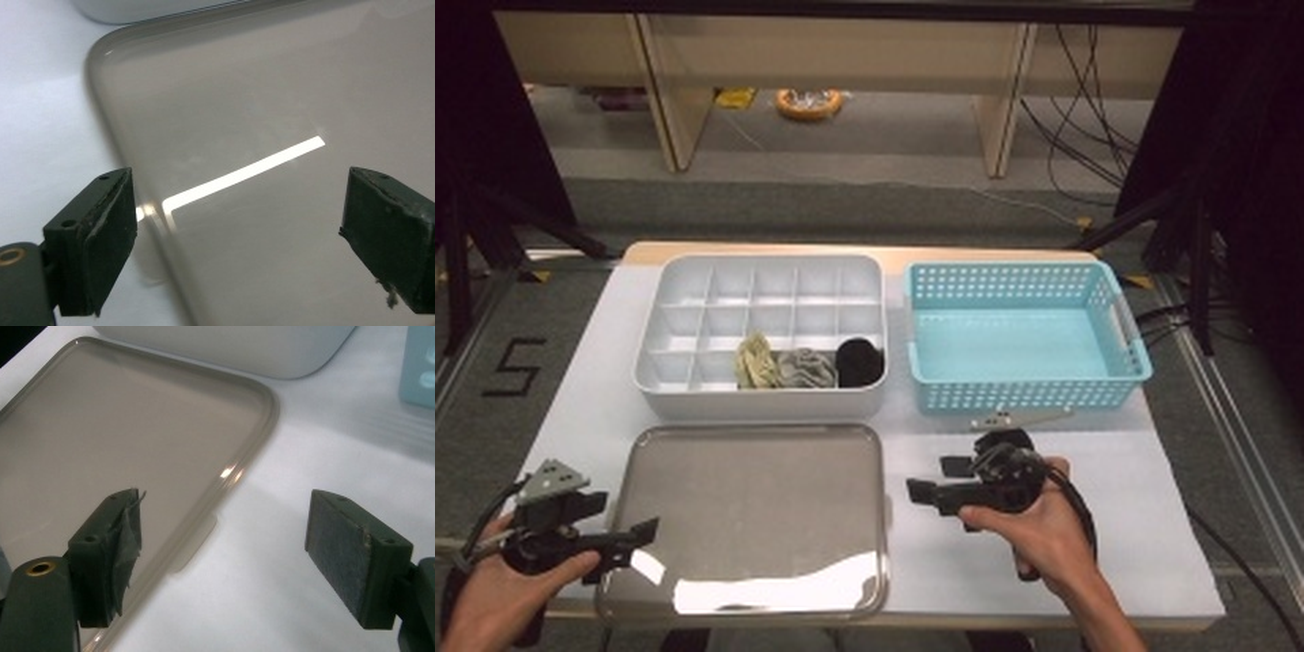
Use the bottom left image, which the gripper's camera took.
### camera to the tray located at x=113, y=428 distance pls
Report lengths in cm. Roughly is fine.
Roughly 25 centimeters from the viewpoint.

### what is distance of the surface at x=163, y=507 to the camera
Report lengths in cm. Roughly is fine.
Maybe 20 centimeters.

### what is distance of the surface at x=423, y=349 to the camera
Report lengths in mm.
Estimated at 141 millimeters.

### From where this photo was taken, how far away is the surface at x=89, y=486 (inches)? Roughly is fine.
I'd estimate 9 inches.

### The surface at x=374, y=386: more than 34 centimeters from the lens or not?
no

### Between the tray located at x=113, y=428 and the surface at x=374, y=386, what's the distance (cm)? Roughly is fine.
Around 20 centimeters.

